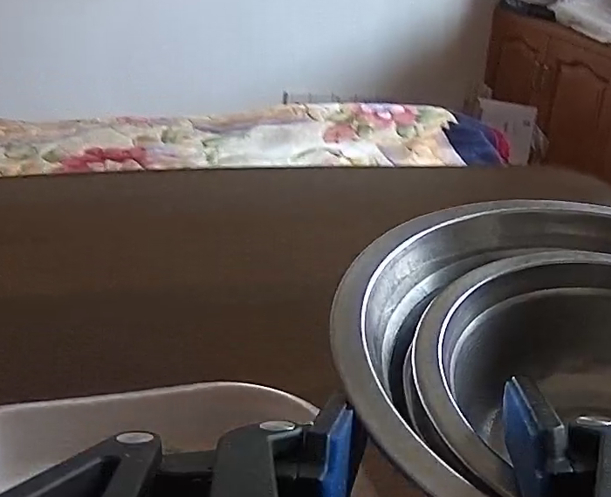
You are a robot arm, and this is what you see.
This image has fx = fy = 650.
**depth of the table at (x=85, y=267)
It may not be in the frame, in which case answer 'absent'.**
37.6 cm

